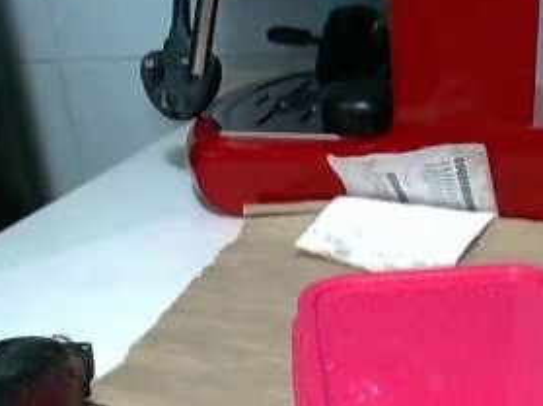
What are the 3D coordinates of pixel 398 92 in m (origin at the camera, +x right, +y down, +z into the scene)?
(0.059, -0.051, 0.373)

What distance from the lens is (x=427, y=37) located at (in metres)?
0.36

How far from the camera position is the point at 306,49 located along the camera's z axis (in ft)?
1.93

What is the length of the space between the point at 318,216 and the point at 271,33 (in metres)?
0.20

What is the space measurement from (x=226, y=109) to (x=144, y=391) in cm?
24.6

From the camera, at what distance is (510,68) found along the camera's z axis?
1.147 ft

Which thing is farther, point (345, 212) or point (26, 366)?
point (345, 212)

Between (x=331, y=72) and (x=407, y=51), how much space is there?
17.8 centimetres

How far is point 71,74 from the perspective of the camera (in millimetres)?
685

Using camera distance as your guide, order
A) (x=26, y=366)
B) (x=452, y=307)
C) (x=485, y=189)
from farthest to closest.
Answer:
(x=485, y=189) > (x=452, y=307) > (x=26, y=366)

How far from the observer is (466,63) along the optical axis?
1.167ft

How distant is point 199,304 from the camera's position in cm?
32.2

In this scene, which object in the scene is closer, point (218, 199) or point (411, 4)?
point (411, 4)

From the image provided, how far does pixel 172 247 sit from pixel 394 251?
11.3 cm

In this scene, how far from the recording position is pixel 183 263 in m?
0.37

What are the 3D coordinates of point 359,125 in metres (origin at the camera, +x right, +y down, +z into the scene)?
(0.043, -0.038, 0.396)

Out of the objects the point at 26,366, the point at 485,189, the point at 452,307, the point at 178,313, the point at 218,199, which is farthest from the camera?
the point at 218,199

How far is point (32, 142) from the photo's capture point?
0.70 metres

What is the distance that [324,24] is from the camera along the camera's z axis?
58.3 cm

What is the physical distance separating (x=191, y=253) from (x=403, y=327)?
0.761 feet

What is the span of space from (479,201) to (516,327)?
0.711ft

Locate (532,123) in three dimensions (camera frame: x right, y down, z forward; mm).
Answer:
(117, -35, 353)

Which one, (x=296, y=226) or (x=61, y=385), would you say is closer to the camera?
(x=61, y=385)
